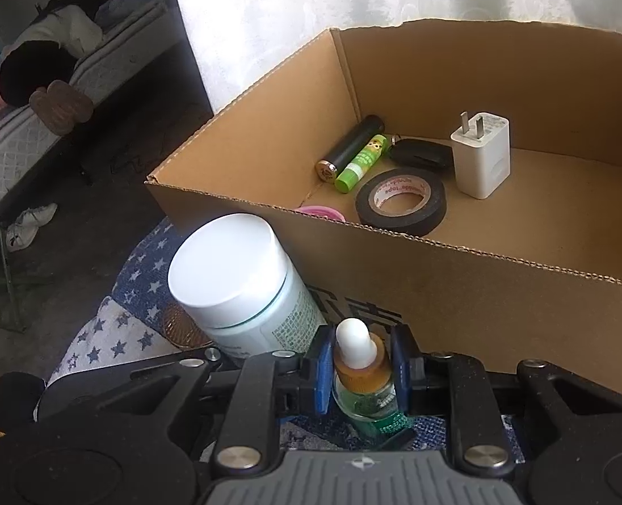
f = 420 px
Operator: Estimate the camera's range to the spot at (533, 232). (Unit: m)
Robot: 0.255 m
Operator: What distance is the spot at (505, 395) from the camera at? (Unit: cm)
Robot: 8.0 cm
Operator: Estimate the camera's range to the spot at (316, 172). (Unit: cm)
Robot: 36.1 cm
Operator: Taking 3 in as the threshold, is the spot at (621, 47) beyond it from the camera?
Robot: Yes
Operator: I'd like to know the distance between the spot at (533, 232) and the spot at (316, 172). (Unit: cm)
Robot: 18.7 cm
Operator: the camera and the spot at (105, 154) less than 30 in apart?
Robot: No
